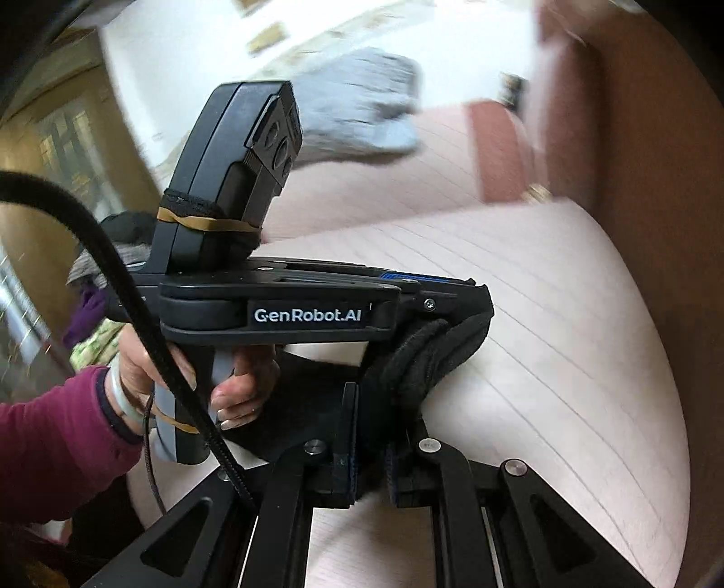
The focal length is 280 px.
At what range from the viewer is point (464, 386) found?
0.224 meters

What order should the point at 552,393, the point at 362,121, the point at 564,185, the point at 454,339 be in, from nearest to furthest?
the point at 454,339 → the point at 552,393 → the point at 564,185 → the point at 362,121

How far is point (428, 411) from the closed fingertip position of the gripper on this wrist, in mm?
110

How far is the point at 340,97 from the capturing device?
46.6 centimetres

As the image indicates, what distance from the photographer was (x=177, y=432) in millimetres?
111

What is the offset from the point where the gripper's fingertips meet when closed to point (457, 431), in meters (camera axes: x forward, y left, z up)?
(0.065, -0.070, -0.049)

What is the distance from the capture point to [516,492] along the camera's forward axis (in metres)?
0.055

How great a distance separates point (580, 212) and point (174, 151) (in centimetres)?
166.2

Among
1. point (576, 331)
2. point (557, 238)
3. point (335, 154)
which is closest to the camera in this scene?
point (576, 331)

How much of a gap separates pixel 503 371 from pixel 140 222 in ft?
3.308

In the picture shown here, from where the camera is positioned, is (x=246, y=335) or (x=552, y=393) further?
(x=552, y=393)

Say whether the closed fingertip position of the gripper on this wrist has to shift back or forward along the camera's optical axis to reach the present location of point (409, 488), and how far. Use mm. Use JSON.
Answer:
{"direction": "back", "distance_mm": 60}

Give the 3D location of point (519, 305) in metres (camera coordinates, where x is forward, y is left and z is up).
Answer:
(0.265, -0.165, 0.017)

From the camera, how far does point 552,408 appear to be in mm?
172

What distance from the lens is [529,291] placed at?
0.273 m

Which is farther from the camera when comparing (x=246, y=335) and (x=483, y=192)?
(x=483, y=192)

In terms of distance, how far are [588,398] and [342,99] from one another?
2.160 feet

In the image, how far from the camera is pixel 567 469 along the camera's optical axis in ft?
0.434

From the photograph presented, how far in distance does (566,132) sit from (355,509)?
2.016ft

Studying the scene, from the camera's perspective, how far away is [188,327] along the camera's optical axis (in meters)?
0.070

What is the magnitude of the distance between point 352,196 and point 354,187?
2.4cm

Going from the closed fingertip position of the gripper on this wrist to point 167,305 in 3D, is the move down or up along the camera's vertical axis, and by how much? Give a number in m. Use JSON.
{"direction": "up", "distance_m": 0.041}

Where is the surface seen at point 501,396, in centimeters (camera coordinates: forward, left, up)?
(20.1, -11.1, -6.1)

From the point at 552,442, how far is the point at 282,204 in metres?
0.765

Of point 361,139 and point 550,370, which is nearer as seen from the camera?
point 550,370

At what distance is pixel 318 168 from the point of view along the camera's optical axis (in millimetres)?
608

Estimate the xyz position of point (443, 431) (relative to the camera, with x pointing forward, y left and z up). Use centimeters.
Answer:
(19.9, -6.1, -8.6)
